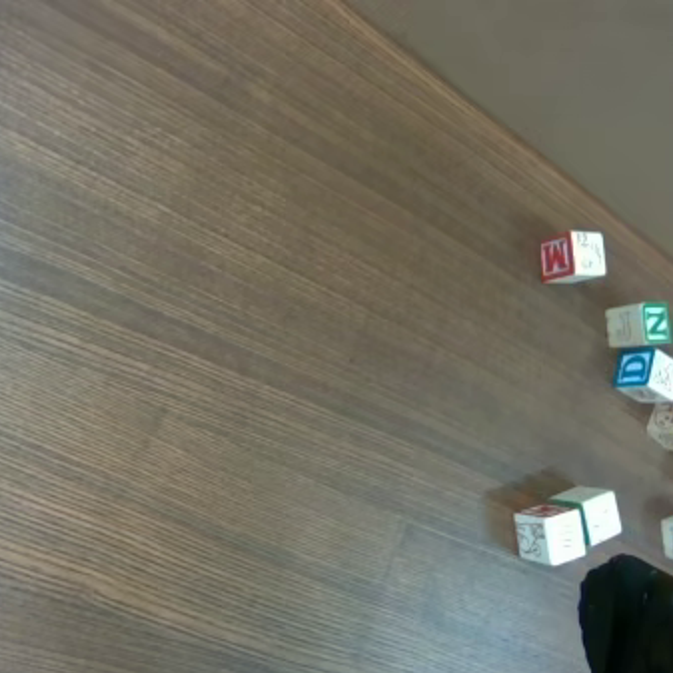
The top cube at x=572, y=252 measures 0.040 metres across.
